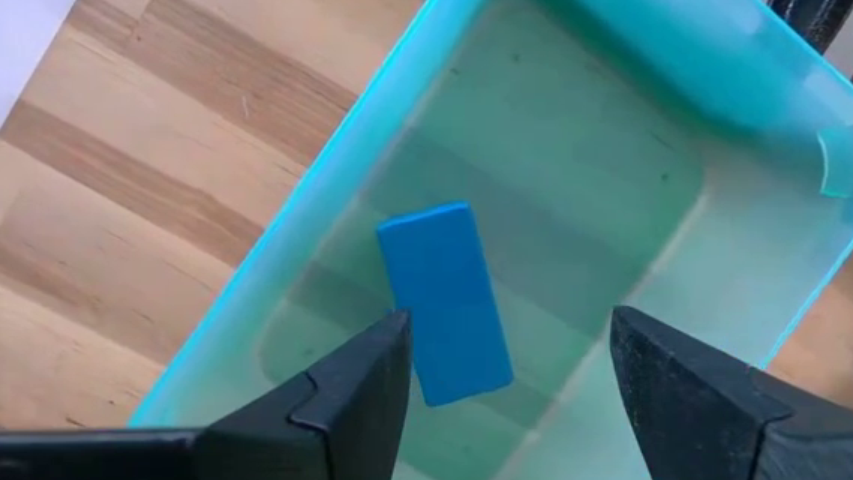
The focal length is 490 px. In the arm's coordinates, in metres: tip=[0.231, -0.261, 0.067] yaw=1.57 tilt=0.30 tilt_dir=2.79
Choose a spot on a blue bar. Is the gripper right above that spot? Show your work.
Blue bar: pixel (442, 303)
Spot straight below the gripper: (487, 291)
Gap right in the picture ~ -0.014 m
Gap up in the picture ~ -0.003 m
Picture right, in the arm's axes = (cos(yaw), sin(yaw)) = (cos(1.57), sin(1.57)) = (0.001, 1.000)
Picture up, in the arm's axes = (-sin(yaw), cos(yaw)) = (-1.000, 0.001)
Move = gap right * picture right + gap up * picture up = -0.014 * (0.001, 1.000) + (-0.003) * (-1.000, 0.001) = (0.003, -0.014) m
New position = tip + move = (0.231, -0.261) + (0.003, -0.014) = (0.234, -0.275) m
Distance to move = sqrt(0.003**2 + (-0.014)**2) = 0.014 m
Lined up (within 0.02 m)? 0.014 < 0.02, so yes
